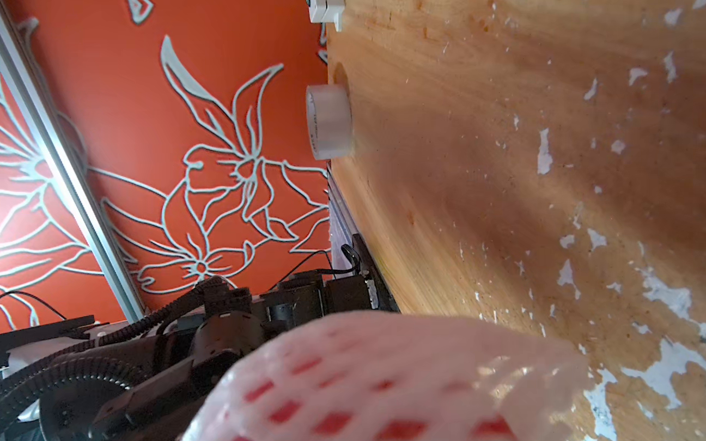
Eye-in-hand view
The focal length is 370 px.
<question>depth from camera for the spot at pixel (476, 252)
[A] 765 mm [B] 239 mm [C] 427 mm</question>
<answer>B</answer>
<question>What's the depth to the spot at pixel (705, 117)?
[A] 193 mm [B] 107 mm</question>
<answer>B</answer>
<question>Check whether the distance from the camera to the spot at pixel (538, 68) exceeds 75 mm.
[A] No [B] Yes</question>
<answer>B</answer>
<question>Find which of the spot at pixel (528, 103) and the spot at pixel (94, 275) lies farther from the camera.
[A] the spot at pixel (528, 103) [B] the spot at pixel (94, 275)</question>
<answer>B</answer>
<question>Compute the norm of the vector from the spot at pixel (246, 74) to the spot at pixel (528, 103).
[A] 1633 mm [B] 537 mm [C] 937 mm</question>
<answer>B</answer>
<question>Distance of the spot at pixel (705, 117) relative to the spot at pixel (476, 252)?
[A] 142 mm [B] 72 mm [C] 51 mm [D] 101 mm</question>
<answer>A</answer>
<question>Give the 3D distance separating the spot at pixel (94, 275) and the spot at pixel (402, 96).
[A] 1302 mm [B] 675 mm</question>
<answer>B</answer>
